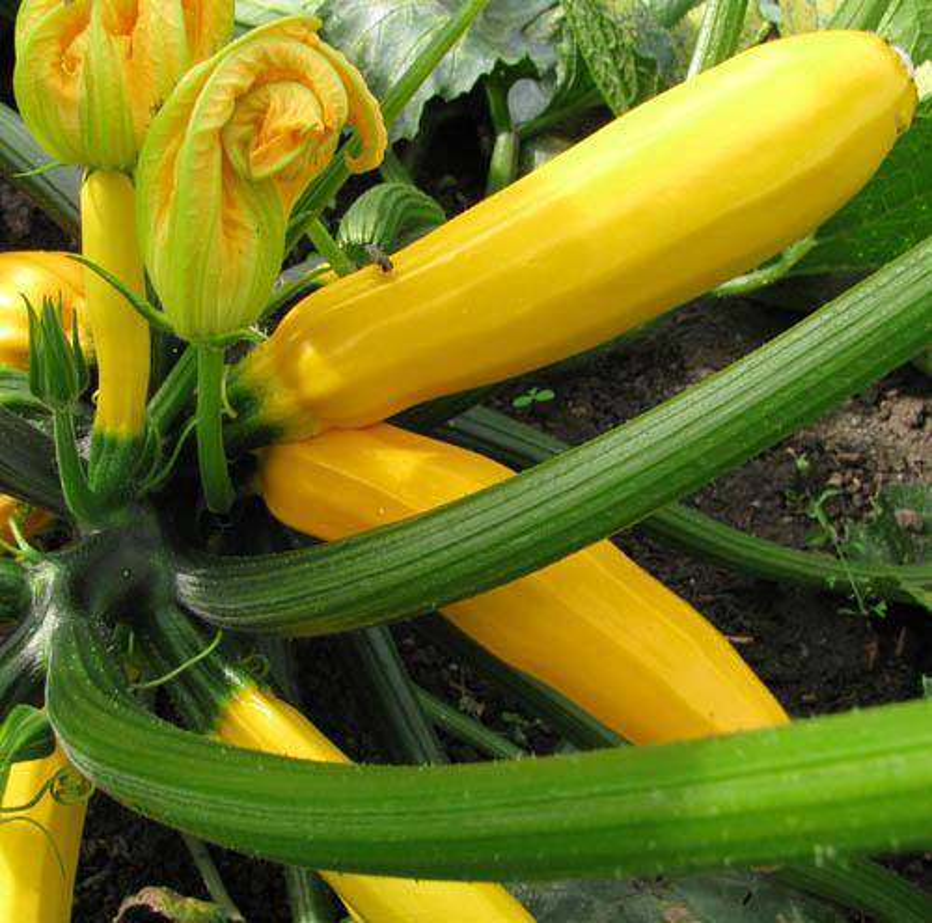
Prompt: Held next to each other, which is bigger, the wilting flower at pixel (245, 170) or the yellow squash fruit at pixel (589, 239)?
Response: The yellow squash fruit.

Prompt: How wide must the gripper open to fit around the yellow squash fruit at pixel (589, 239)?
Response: 2.0 inches.

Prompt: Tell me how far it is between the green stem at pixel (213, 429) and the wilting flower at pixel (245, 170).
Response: 3.7 inches.

